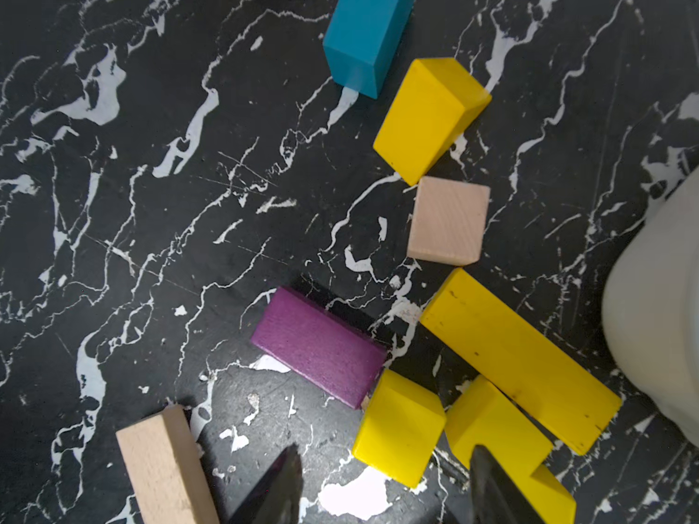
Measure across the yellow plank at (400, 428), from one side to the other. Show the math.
Physical span ~ 3.1 cm
Edge pixels: (365, 413), (435, 444)
Span in the image = sqrt((435 - 365)**2 + (444 - 413)**2) = 77 px
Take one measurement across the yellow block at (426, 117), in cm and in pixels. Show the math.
Physical span ~ 3.1 cm
Edge pixels: (398, 91), (453, 141)
Span in the image = sqrt((453 - 398)**2 + (141 - 91)**2) = 74 px
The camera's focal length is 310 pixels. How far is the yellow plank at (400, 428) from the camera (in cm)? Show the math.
Distance from the camera = focal length * physical span / span in the image = 310 * 3.1 / 77 = 12.5 cm
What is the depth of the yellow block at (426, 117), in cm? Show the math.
Distance from the camera = focal length * physical span / span in the image = 310 * 3.1 / 74 = 13.0 cm
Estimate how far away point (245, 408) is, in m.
0.16
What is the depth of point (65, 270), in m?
0.16
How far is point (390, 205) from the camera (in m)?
0.16
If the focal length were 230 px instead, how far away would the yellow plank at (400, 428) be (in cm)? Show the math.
Distance from the camera = focal length * physical span / span in the image = 230 * 3.1 / 77 = 9.3 cm
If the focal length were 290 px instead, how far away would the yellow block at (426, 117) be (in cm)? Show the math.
Distance from the camera = focal length * physical span / span in the image = 290 * 3.1 / 74 = 12.1 cm
